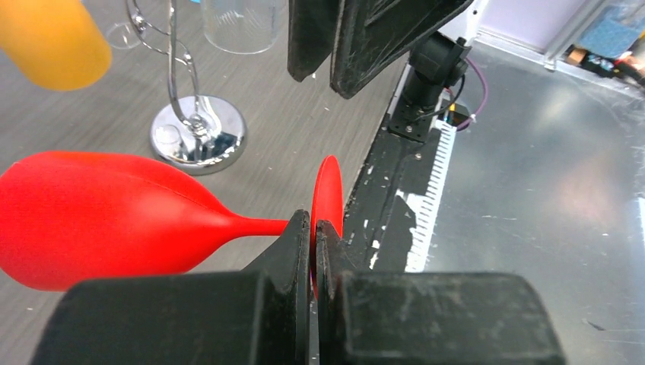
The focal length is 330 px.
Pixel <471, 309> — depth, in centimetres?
It's 3.2 centimetres away.
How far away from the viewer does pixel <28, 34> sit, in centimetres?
That's 27.2 centimetres.
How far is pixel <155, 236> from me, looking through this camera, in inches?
That's 6.2 inches.
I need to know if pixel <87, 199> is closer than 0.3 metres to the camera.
Yes.
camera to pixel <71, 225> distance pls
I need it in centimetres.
It's about 15.4 centimetres away.
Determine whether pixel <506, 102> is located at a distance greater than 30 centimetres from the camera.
Yes.
